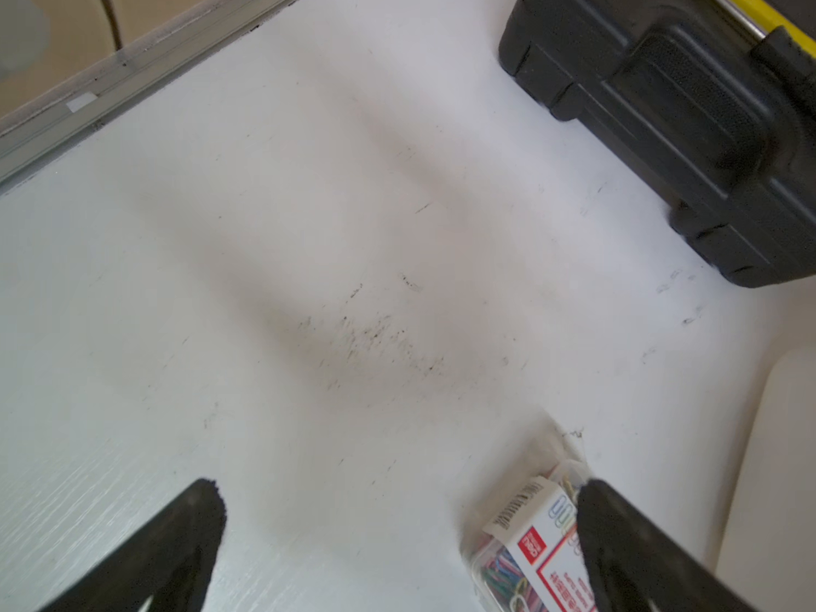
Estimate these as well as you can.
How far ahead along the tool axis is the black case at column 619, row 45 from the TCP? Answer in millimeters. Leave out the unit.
173
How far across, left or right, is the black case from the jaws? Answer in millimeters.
right 119
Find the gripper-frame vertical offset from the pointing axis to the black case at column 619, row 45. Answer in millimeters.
up 110
